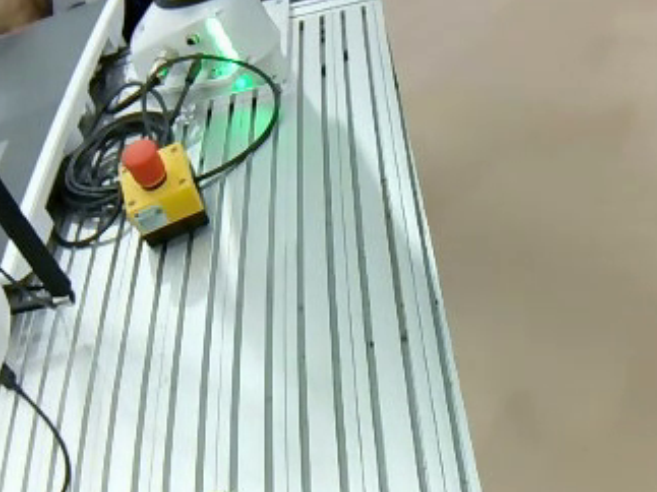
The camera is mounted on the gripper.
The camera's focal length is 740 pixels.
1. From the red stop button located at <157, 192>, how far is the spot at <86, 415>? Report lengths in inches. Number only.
9.2
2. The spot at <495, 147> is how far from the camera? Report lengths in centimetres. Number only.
52.4
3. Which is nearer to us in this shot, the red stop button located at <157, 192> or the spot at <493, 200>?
spot at <493, 200>
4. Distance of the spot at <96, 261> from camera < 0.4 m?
No
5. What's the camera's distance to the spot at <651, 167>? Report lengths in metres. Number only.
0.470
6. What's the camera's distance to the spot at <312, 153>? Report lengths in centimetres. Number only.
81.2
